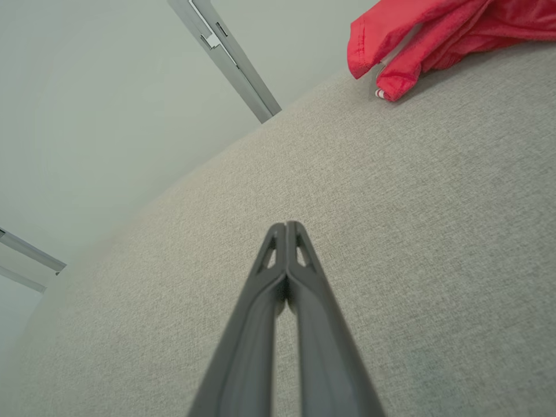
The surface at (77, 392) appears at a camera distance of 30cm.
The surface at (160, 396) is at a depth of 23cm.
Relative to the camera, the surface at (44, 188) sits at a depth of 84cm.
For the surface at (140, 85) versus the surface at (119, 376), closer to the camera is the surface at (119, 376).
